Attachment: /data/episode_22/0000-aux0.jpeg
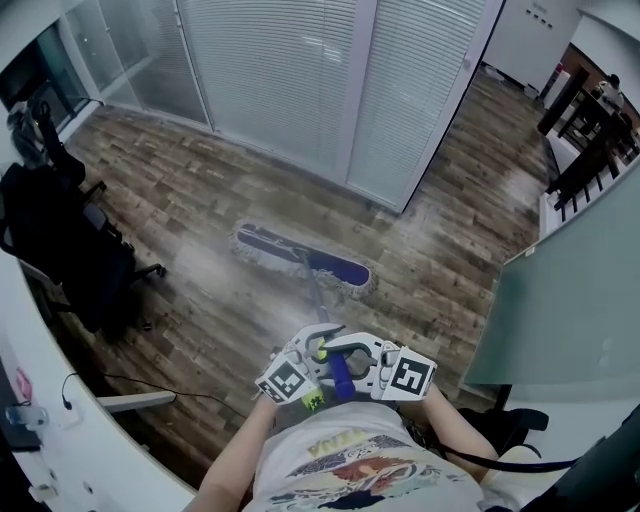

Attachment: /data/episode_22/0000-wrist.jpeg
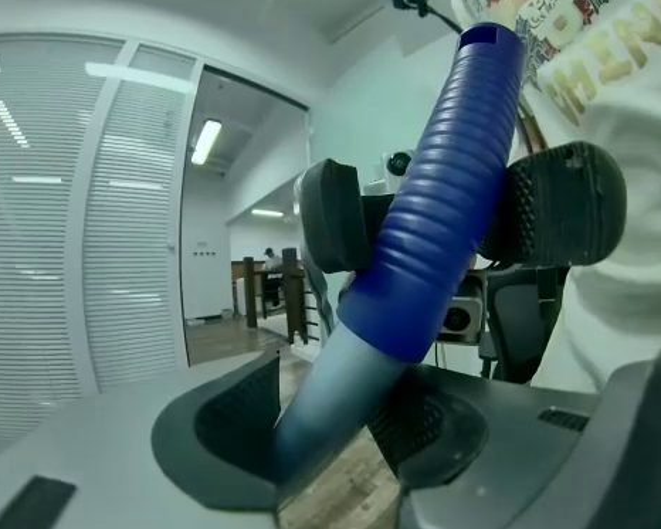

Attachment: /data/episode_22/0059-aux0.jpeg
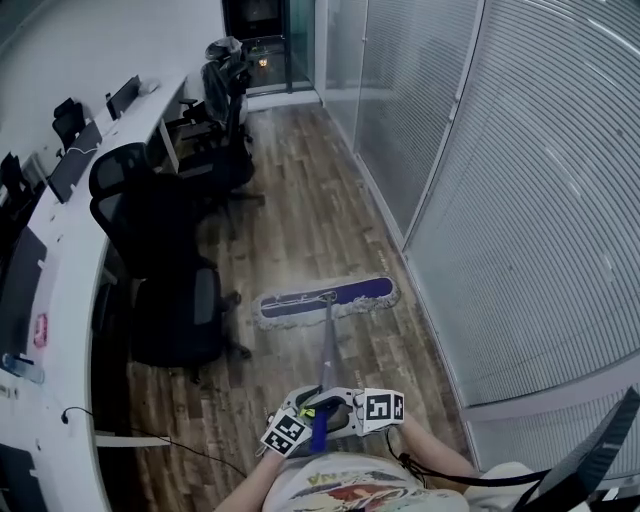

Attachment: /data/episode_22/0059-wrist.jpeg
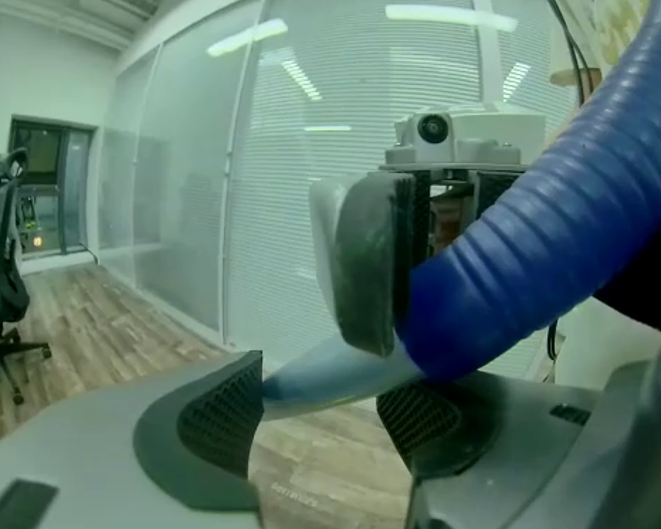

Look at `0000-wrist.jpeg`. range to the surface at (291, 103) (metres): 1.5
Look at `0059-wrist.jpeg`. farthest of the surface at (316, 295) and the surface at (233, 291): surface at (233, 291)
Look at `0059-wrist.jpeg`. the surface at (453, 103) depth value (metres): 0.7
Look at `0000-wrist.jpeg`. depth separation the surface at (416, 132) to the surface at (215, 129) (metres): 1.5
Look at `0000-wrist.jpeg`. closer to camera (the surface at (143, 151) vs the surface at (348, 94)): surface at (143, 151)
